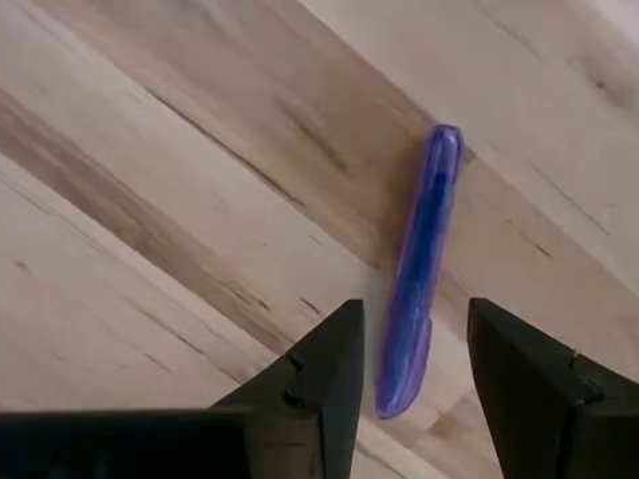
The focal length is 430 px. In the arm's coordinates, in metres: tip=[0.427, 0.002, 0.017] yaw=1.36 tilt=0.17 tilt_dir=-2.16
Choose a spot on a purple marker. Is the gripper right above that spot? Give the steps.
Purple marker: at (421, 268)
Going straight down, the gripper lands at: (425, 289)
Gap right in the image ≈ -0.001 m
Gap up in the image ≈ 0.007 m
Image right, in the arm's axes = (cos(yaw), sin(yaw)) = (cos(1.36), sin(1.36)) = (0.209, 0.978)
Image up, in the arm's axes = (-sin(yaw), cos(yaw)) = (-0.978, 0.209)
Move = gap right × image right + gap up × image up = -0.001 × (0.209, 0.978) + 0.007 × (-0.978, 0.209) = (-0.007, 0.000) m
Goal = tip + move = (0.427, 0.002) + (-0.007, 0.000) = (0.420, 0.002) m
Length of the move = √((-0.007)² + 0.000²) = 0.007 m
Lined up (within 0.02 m)? 0.007 < 0.02, so yes
